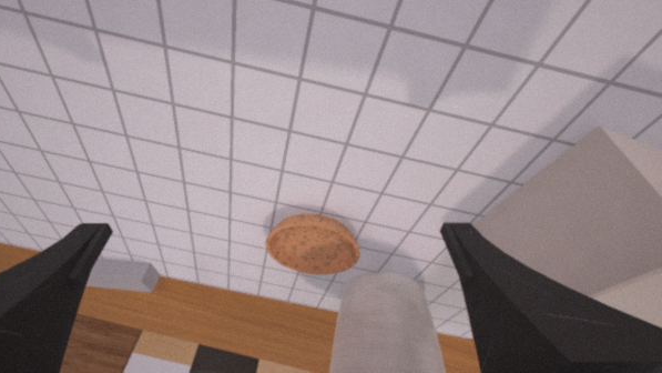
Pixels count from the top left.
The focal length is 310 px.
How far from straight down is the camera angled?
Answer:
48 degrees
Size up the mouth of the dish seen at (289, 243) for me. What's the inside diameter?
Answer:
5.0cm
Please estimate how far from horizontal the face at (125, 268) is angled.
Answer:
90 degrees
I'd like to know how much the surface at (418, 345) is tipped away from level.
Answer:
85 degrees
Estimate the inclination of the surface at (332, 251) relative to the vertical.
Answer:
90 degrees
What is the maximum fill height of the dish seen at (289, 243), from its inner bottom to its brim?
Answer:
0.7cm
